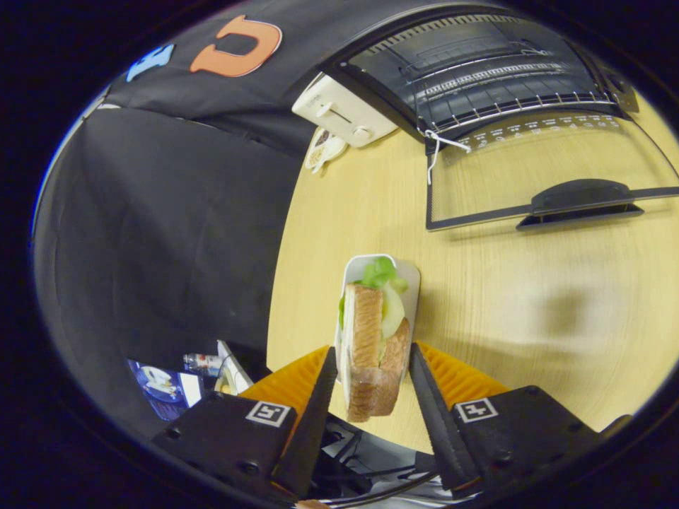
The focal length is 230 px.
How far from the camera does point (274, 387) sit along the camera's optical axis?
9.0cm

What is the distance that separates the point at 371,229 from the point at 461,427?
270 mm

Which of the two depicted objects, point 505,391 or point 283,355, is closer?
point 505,391

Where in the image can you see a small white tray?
(409, 279)

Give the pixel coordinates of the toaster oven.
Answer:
[479,70]

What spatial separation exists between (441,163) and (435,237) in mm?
105

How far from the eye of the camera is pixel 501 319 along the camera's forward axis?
14.7cm

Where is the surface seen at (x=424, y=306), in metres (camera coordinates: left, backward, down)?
(-0.081, -0.209, 0.058)

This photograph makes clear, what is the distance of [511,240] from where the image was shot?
0.156 metres

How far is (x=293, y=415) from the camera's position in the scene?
0.065m

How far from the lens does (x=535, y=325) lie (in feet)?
0.399

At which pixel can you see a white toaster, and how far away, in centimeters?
(342, 110), 27.2 centimeters

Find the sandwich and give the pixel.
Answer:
(374,338)

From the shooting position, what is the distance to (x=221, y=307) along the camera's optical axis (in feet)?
2.406

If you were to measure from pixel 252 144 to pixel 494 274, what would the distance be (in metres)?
0.894

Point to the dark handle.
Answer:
[583,201]

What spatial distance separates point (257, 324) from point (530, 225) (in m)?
0.883

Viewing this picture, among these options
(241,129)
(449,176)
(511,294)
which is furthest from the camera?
(241,129)

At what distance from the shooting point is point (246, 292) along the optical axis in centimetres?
78.4

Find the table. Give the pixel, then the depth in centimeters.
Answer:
[535,311], 12.5 centimeters

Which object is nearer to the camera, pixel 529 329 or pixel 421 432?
pixel 529 329

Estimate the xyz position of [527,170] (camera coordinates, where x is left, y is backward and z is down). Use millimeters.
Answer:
(-170, -148, -94)

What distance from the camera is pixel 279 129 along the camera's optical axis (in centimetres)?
69.8
